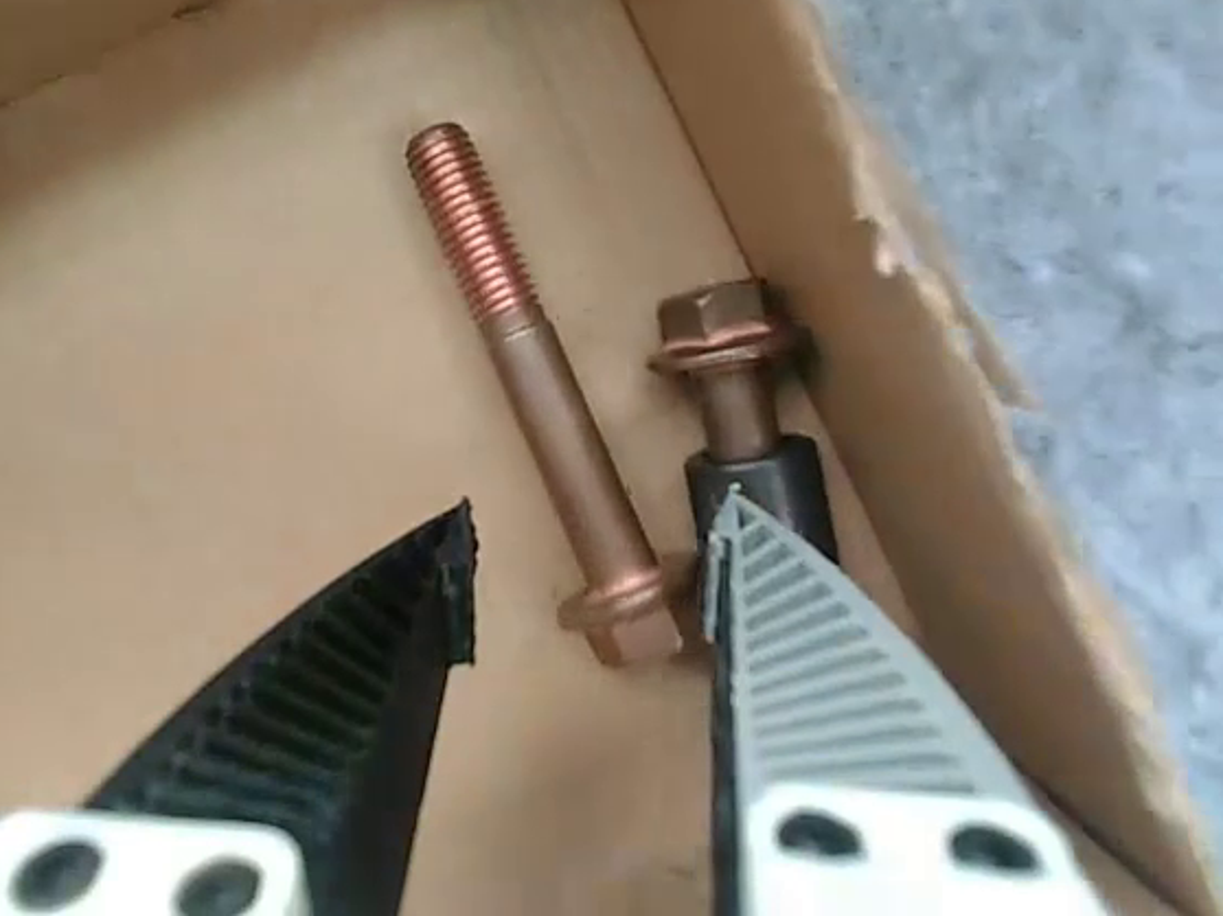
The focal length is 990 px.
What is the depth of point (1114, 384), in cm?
14.6
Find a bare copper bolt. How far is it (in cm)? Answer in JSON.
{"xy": [533, 402], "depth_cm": 13.9}
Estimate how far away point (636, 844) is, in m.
0.148
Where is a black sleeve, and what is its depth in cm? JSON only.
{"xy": [752, 467], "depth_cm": 13.0}
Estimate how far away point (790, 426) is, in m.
0.145
